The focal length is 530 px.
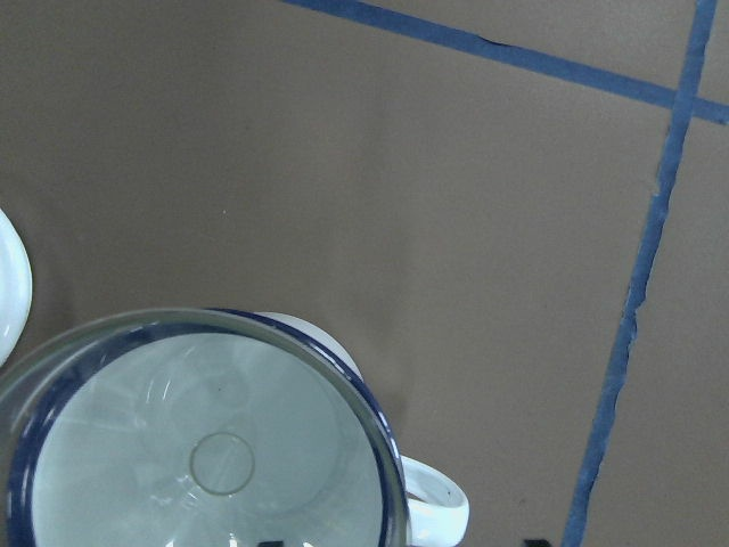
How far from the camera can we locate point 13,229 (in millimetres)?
235

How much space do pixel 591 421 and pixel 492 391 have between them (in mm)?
49

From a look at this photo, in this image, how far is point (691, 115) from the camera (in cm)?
25.1

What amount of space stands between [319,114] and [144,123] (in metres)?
0.080

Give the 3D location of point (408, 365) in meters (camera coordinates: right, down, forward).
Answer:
(0.020, 0.041, 0.246)

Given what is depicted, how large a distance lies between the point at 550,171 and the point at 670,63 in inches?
3.09

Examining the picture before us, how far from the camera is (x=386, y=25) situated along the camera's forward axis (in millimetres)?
247

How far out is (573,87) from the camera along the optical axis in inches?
9.81

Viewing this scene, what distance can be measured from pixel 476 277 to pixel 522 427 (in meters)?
0.073

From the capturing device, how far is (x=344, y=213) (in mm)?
245

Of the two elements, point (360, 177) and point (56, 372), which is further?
point (360, 177)

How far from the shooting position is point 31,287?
0.784 ft

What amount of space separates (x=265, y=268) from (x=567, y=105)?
161mm

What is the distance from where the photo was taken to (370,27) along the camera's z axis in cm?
24.6

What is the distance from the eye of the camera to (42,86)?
9.49 inches

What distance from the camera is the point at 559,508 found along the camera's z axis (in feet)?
0.812

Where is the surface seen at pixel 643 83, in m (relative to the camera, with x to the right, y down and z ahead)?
(0.132, -0.092, 0.251)

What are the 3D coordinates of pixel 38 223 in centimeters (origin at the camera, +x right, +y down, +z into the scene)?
(-14.9, -2.4, 24.1)

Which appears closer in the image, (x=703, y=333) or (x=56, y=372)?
(x=56, y=372)

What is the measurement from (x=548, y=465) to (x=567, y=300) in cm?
7.8
